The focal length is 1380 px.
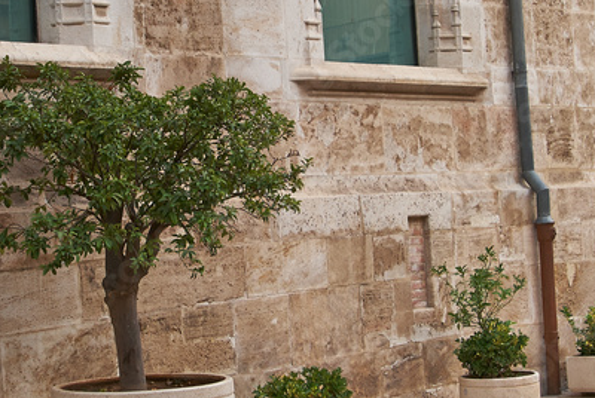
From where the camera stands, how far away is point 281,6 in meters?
7.91

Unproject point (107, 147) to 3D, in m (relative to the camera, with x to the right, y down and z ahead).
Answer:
(-0.77, -0.21, 5.57)

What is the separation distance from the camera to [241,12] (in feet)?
25.1

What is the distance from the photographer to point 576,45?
10327 mm

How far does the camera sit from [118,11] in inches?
272

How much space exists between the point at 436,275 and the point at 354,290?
67 cm

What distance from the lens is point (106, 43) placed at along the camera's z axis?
6.82 meters

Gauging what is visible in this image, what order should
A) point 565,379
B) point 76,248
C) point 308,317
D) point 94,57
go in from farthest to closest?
point 565,379 → point 308,317 → point 94,57 → point 76,248

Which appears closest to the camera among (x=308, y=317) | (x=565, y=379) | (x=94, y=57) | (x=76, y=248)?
(x=76, y=248)

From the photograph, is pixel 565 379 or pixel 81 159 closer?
pixel 81 159

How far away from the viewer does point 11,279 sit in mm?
6279

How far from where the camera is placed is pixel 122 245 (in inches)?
227

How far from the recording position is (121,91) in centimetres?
667

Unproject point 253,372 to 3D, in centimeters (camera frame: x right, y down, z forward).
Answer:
(-24, 93, 751)

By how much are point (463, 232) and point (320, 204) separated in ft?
4.72

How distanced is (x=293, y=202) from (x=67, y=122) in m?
1.19

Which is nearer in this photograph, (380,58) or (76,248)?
(76,248)

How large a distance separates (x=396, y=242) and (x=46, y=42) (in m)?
2.75

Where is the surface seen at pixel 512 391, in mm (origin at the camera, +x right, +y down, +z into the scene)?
(1256, 1129, 8402)

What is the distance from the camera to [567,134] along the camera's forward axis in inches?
400

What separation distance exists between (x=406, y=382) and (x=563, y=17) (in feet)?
10.4

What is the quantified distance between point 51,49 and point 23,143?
98 centimetres

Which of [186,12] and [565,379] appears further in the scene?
[565,379]
